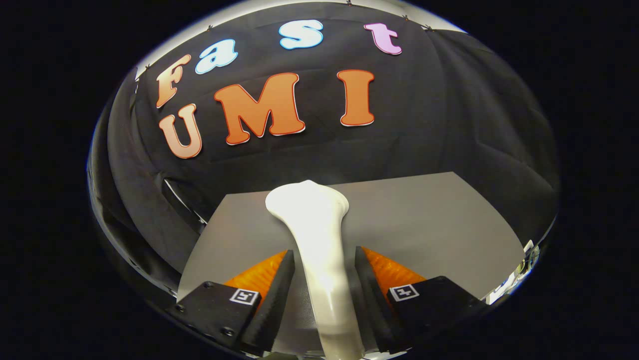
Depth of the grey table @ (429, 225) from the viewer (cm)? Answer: Somewhere near 19.0 cm.
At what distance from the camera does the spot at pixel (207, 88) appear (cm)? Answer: I'd estimate 45.8 cm.
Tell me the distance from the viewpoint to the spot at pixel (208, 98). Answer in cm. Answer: I'd estimate 48.8 cm.
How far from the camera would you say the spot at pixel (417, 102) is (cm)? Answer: Roughly 67.4 cm from the viewpoint.
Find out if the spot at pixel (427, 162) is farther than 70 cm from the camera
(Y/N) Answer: Y.
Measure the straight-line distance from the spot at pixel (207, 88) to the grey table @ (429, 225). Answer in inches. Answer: Looks like 36.4 in.
